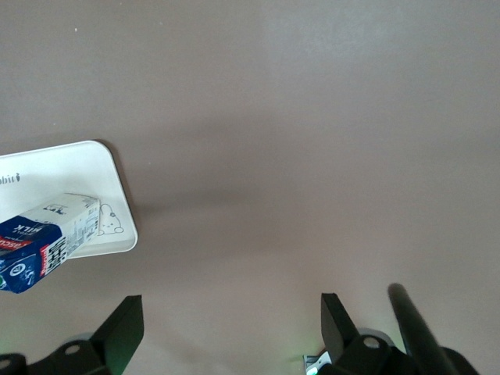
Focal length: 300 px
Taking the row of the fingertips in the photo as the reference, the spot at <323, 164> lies above it.
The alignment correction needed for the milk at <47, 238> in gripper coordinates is 28.0cm left and 4.2cm down.
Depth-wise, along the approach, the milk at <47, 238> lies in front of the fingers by 26.5cm.
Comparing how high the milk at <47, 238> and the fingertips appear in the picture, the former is higher.
